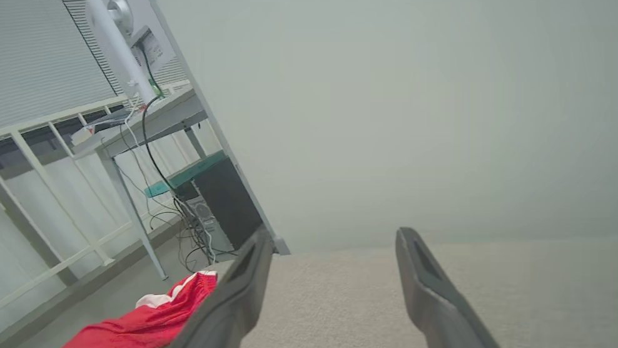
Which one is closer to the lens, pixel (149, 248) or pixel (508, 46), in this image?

pixel (508, 46)

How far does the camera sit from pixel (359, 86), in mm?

673

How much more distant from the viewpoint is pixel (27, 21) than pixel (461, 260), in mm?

1587

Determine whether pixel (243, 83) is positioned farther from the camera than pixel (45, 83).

No

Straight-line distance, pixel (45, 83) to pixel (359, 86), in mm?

2125

